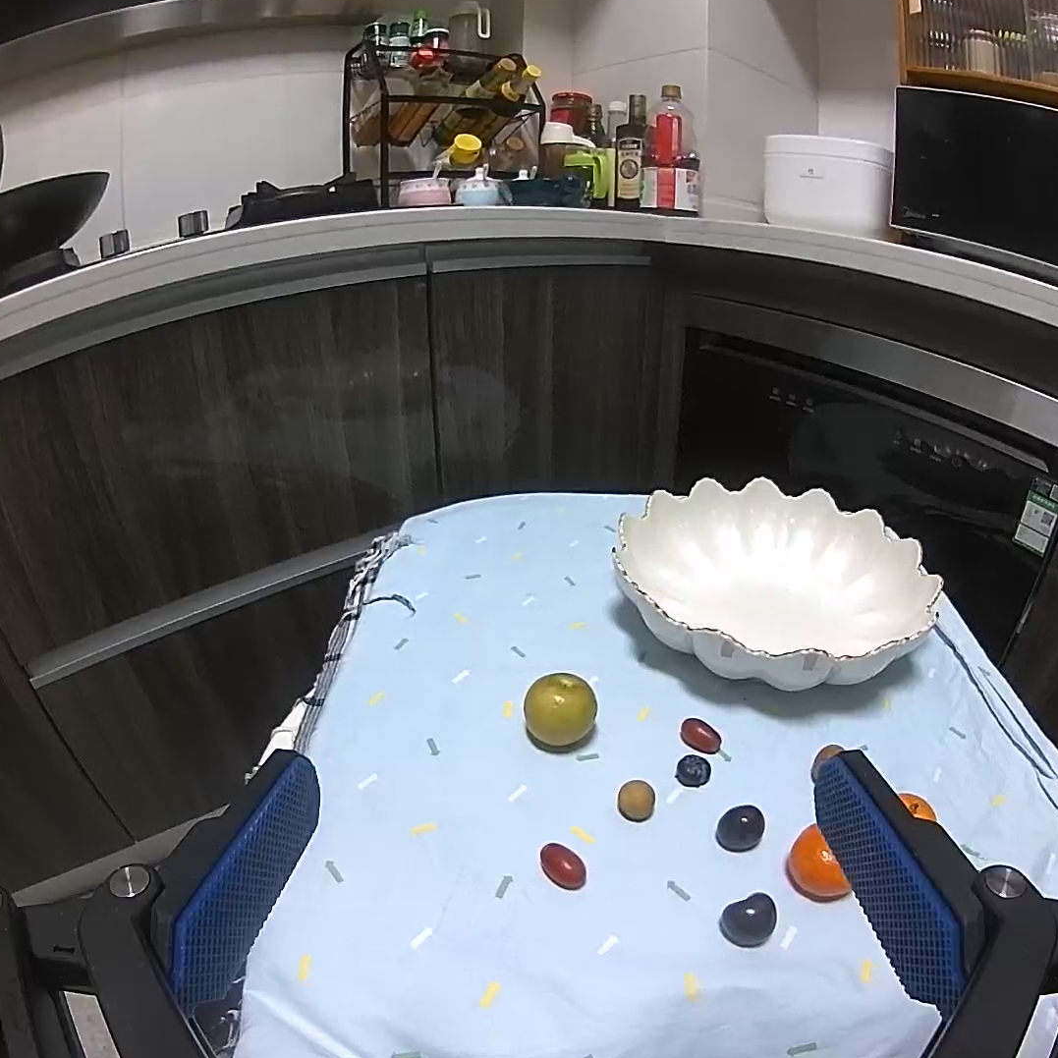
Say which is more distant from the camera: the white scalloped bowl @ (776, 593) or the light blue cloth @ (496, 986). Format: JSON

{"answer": "white scalloped bowl"}

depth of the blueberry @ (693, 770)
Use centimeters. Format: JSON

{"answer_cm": 35.7}

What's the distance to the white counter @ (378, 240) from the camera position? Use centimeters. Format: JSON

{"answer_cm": 53.6}

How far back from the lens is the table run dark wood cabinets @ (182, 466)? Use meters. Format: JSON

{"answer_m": 0.533}

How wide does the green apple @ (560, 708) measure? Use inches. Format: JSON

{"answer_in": 1.8}

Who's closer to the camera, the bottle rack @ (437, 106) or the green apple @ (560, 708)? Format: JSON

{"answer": "green apple"}

